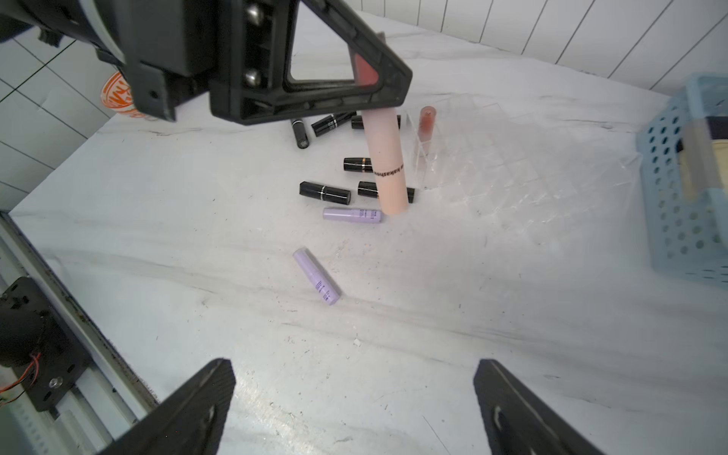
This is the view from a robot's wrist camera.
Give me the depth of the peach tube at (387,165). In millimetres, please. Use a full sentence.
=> The camera sees the peach tube at (387,165) at a depth of 183 mm.
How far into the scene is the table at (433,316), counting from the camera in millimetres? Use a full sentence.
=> From where the picture was taken, the table at (433,316) is about 305 mm away.
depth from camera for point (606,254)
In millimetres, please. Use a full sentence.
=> Judging by eye, point (606,254) is 306 mm from the camera.
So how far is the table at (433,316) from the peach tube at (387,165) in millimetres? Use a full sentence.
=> In the real scene, the table at (433,316) and the peach tube at (387,165) are separated by 199 mm, point to point.
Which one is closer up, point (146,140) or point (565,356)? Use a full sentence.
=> Between point (146,140) and point (565,356), the lens is nearest to point (565,356).
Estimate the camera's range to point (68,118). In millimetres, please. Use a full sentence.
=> The range from the camera to point (68,118) is 508 mm.
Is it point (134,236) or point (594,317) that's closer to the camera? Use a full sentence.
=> Between point (134,236) and point (594,317), the one more in the foreground is point (594,317).
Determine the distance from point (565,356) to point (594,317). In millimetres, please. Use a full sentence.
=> As the crow flies, point (565,356) to point (594,317) is 55 mm.
